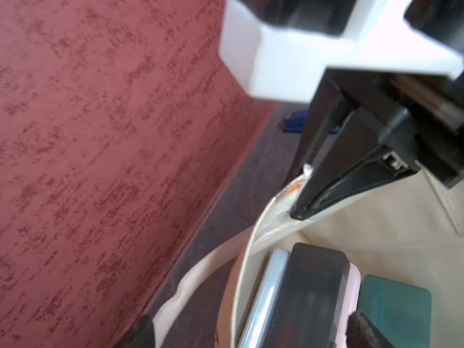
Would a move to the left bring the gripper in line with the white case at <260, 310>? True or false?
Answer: false
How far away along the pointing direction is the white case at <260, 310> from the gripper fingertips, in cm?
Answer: 14.8 cm
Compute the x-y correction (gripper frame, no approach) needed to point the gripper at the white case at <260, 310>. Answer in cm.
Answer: right by 1.1 cm / down by 18.3 cm
